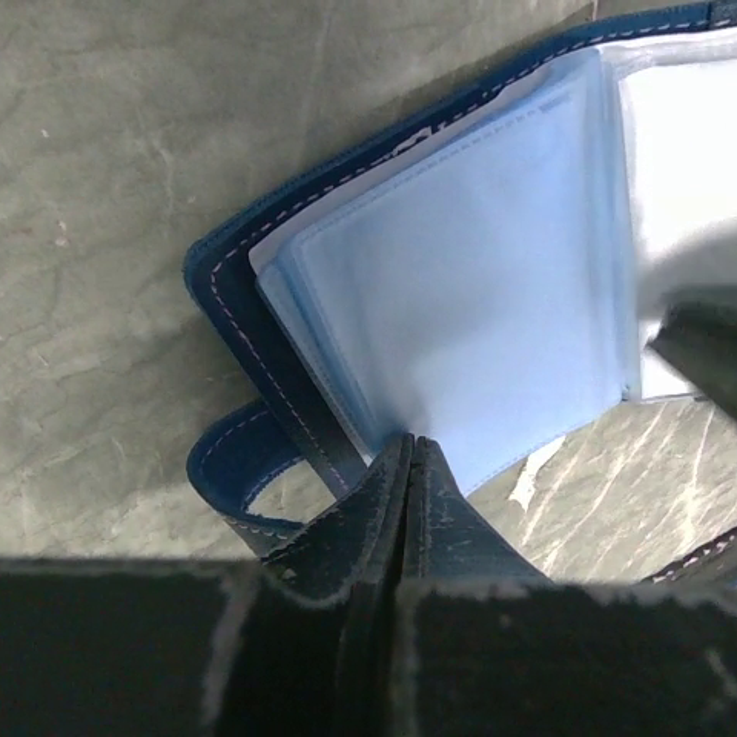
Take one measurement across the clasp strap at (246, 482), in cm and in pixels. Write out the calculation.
True span ≈ 2.0 cm
Edges: (213, 508), (295, 446)
Apparent span = √((295 - 213)² + (508 - 446)²) = 103 px
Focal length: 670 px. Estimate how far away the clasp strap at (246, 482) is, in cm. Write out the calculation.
Distance from the camera = focal length · true span / apparent span = 670 · 2.0 / 103 = 13.0 cm
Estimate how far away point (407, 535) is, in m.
0.09
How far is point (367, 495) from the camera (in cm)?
10.6
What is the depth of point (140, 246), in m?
0.10
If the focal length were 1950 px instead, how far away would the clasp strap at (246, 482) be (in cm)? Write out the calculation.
Distance from the camera = focal length · true span / apparent span = 1950 · 2.0 / 103 = 37.9 cm
